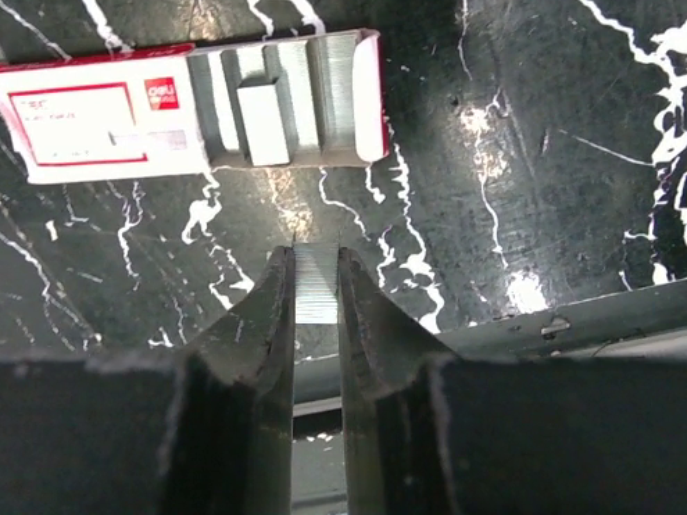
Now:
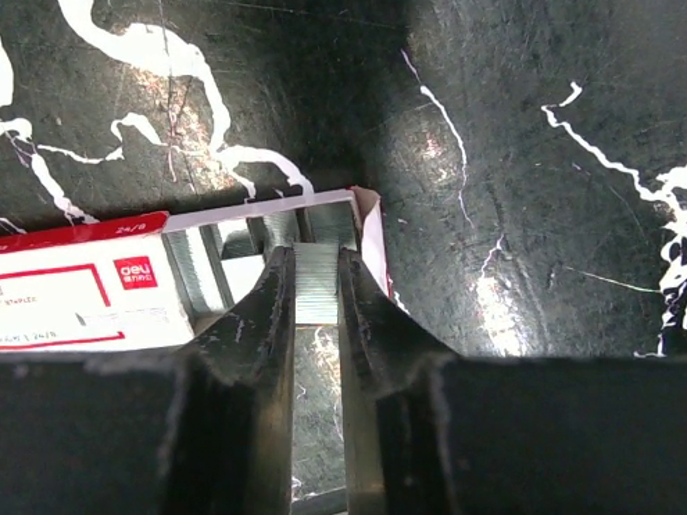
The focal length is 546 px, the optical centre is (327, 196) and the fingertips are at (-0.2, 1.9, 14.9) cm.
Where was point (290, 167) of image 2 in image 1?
[305, 5]
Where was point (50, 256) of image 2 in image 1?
[90, 72]
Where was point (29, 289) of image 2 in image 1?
[70, 105]
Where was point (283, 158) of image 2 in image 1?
out of view
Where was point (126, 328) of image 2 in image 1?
[150, 150]
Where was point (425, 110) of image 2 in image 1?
out of view
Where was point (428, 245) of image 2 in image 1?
[428, 95]
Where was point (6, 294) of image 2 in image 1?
[50, 109]
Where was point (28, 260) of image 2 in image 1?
[71, 75]
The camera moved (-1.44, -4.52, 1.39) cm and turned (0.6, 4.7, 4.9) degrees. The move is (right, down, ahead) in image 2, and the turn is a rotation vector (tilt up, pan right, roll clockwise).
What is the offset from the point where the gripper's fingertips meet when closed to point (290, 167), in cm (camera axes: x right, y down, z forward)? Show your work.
Same point in image 1: (305, 5)
Lens distortion: small
Corrected for the turn = (305, 5) rotated by (-0.6, -4.7, -4.9) degrees = (244, 14)
Disparity in y = 14 − 167 = -153 px
Pixels from centre = 14 − 196 = -182 px
Depth = (focal length × move down − pixels from centre × move ahead) ÷ disparity = (546 × (-4.52) − (-182) × 1.39) ÷ (-153) = (-2467.92 − (-252.98)) ÷ (-153) = -2214.94 ÷ (-153) = 14.5 cm
Right of the camera = (x − centre x) × depth ÷ focal length = (290 − 327) × 14.5 ÷ 546 = -1.0 cm
Down from the camera = (y − centre y) × depth ÷ focal length = (167 − 196) × 14.5 ÷ 546 = -0.8 cm
From the fingertips = (right, down, depth) − fingertips = (-1.0, -0.8, 14.5) − (-0.2, 1.9, 14.9) = (-0.8, -2.7, -0.4) cm
Between the fingers? no
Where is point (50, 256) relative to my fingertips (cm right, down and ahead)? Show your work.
Same point in image 1: (90, 72)
Lens distortion: small
Corrected for the turn = (90, 72) rotated by (-0.6, -4.7, -4.9) degrees = (25, 96)
Disparity in y = 96 − 256 = -160 px
Pixels from centre = 96 − 196 = -100 px
Depth = (focal length × move down − pixels from centre × move ahead) ÷ disparity = (546 × (-4.52) − (-100) × 1.39) ÷ (-160) = (-2467.92 − (-139)) ÷ (-160) = -2328.92 ÷ (-160) = 14.6 cm
Right of the camera = (x − centre x) × depth ÷ focal length = (50 − 327) × 14.6 ÷ 546 = -7.4 cm
Down from the camera = (y − centre y) × depth ÷ focal length = (256 − 196) × 14.6 ÷ 546 = 1.6 cm
From the fingertips = (right, down, depth) − fingertips = (-7.4, 1.6, 14.6) − (-0.2, 1.9, 14.9) = (-7.2, -0.3, -0.3) cm
Between the fingers? no
